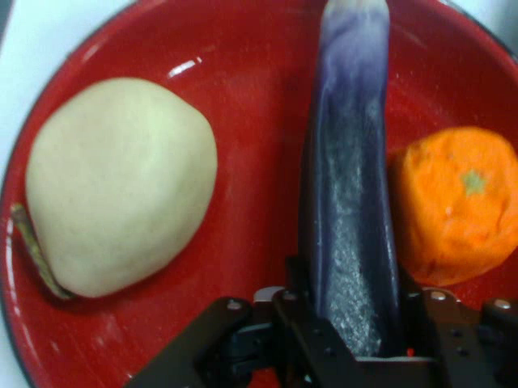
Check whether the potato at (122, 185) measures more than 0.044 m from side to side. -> yes
